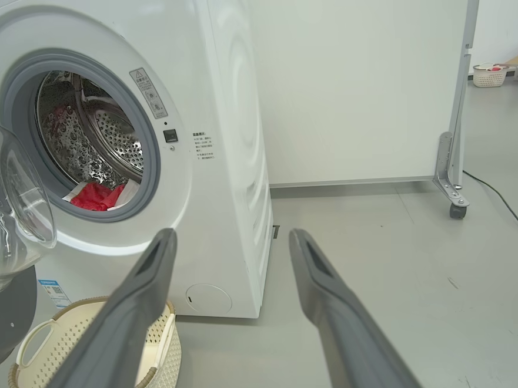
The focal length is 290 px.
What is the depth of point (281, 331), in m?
0.619
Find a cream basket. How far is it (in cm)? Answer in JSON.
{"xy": [32, 373], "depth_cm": 50.0}
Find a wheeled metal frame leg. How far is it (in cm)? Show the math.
Location: (458, 209)
Endpoints: (439, 142), (457, 218)
Apparent span = √((457 − 439)² + (218 − 142)²) = 78 px
True span ≈ 24.2 cm
Distance from the camera = focal length × true span ÷ apparent span = 290 × 24.2 ÷ 78 = 90.0 cm
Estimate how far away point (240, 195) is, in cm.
50.8
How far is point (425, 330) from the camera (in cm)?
56.6
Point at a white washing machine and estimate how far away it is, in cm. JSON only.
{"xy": [22, 57], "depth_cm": 44.1}
